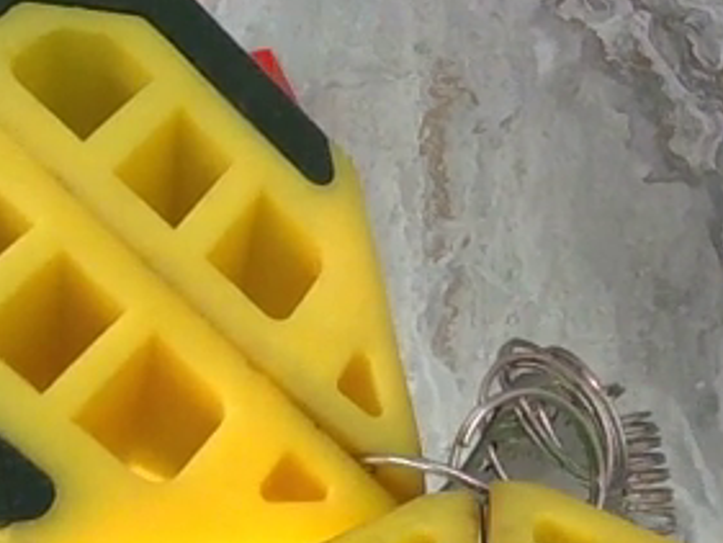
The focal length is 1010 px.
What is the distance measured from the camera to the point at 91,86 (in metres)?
0.10

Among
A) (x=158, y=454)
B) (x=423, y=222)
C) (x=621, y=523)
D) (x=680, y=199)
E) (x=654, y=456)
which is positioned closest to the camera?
(x=621, y=523)

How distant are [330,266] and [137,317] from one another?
0.82 inches

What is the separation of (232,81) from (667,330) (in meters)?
0.22

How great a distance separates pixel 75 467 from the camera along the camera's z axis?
0.286 ft

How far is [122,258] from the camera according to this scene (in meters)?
0.09

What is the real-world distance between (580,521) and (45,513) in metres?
0.04

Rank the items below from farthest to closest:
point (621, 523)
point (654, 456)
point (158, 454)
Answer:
1. point (654, 456)
2. point (158, 454)
3. point (621, 523)

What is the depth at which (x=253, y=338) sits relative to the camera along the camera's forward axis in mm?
98

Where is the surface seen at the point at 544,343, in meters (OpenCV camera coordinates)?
(0.056, 0.022, 0.305)

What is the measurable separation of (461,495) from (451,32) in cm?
31.2

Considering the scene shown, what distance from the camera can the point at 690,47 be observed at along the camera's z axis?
34.4 cm

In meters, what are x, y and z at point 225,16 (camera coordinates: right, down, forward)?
(-0.056, -0.107, 0.419)

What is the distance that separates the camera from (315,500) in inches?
3.89

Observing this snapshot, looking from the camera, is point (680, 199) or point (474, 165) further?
point (474, 165)

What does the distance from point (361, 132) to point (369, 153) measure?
0.034 feet

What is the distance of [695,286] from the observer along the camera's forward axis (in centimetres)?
29.9

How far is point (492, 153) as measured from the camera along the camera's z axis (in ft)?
1.14

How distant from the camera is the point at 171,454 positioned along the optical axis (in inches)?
4.02

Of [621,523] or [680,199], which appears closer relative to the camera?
[621,523]

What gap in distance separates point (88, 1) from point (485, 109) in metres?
0.27

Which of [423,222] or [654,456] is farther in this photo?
[423,222]

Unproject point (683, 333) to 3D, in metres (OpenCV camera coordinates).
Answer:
(0.096, 0.018, 0.294)
